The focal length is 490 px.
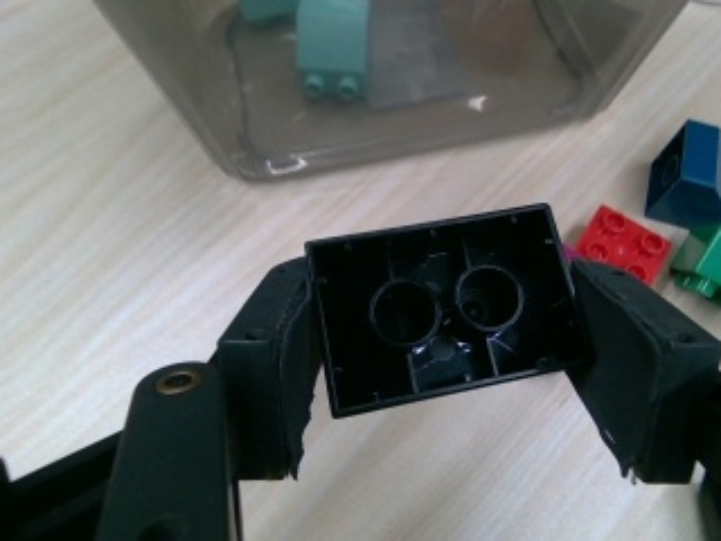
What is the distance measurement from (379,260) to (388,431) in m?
0.105

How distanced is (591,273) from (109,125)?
9.43 inches

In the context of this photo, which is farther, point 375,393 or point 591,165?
point 591,165

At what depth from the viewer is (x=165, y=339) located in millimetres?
203

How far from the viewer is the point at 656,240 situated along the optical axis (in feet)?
0.600

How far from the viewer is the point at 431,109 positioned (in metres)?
0.232

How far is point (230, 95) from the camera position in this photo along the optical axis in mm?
169

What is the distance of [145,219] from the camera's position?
0.225 metres

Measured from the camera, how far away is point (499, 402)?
0.183 meters

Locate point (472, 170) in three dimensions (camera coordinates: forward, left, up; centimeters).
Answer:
(22.6, -5.2, 4.7)

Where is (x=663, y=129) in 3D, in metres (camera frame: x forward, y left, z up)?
(0.228, -0.150, 0.070)

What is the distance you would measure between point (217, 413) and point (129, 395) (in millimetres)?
150

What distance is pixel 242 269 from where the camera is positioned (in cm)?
21.3

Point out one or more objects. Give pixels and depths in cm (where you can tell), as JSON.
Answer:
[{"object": "teal brick", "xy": [334, 39]}, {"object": "black brick", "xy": [444, 309], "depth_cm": 9.9}, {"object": "red brick", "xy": [622, 242], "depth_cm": 18.6}]

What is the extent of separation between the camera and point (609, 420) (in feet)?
0.268

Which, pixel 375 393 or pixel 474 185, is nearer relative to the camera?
pixel 375 393

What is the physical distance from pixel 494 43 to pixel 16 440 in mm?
226

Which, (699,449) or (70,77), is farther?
(70,77)
